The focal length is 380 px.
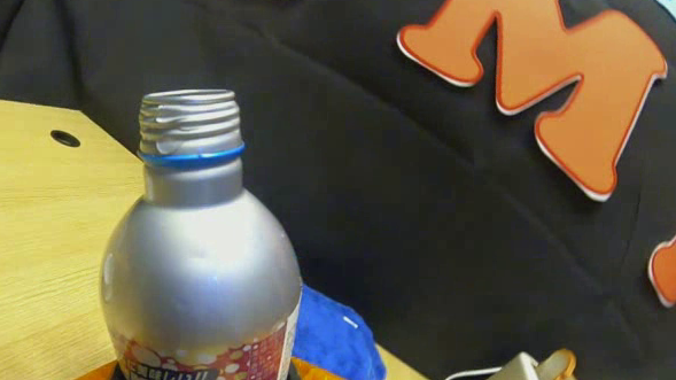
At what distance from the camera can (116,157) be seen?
1.577 ft

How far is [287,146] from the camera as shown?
1.490ft

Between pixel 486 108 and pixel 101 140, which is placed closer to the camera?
pixel 486 108

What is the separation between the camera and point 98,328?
202mm

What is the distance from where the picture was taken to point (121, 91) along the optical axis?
0.503 meters

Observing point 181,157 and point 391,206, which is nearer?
point 181,157

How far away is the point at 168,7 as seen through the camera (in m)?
0.459

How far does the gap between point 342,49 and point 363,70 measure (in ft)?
0.128

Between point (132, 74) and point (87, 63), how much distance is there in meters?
0.124

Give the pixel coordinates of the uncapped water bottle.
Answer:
(199, 286)

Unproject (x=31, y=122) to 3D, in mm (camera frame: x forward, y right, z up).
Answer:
(403, -449, 128)

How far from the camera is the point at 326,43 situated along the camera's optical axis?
1.395 feet

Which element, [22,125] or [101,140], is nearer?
[22,125]

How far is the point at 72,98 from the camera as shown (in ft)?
1.777

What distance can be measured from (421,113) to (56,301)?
1.362 feet

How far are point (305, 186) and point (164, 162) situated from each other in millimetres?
380

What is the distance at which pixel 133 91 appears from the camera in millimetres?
495

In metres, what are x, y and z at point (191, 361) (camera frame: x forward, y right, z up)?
(0.079, -0.034, -0.050)
